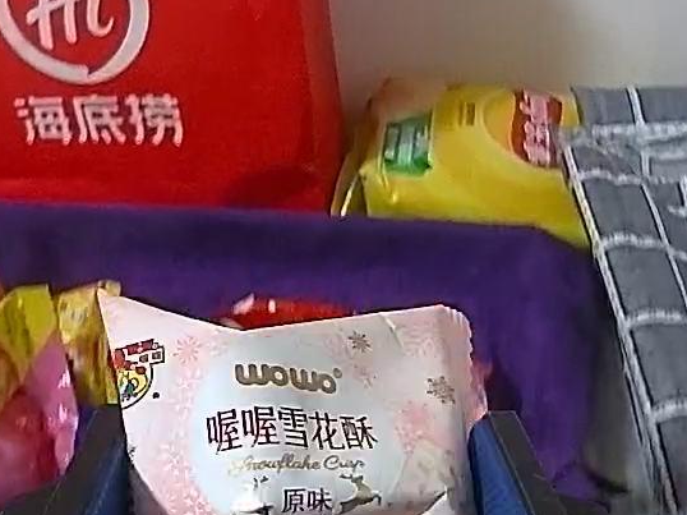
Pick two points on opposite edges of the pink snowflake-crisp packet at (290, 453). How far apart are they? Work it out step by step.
Physical size ≈ 4.8 cm
Opposite edges: (131, 462), (465, 444)
Size in pixels = √((465 − 131)² + (462 − 444)²) = 334 px
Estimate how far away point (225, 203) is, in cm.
40.6
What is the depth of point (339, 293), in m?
0.389
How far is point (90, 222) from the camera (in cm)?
42.0
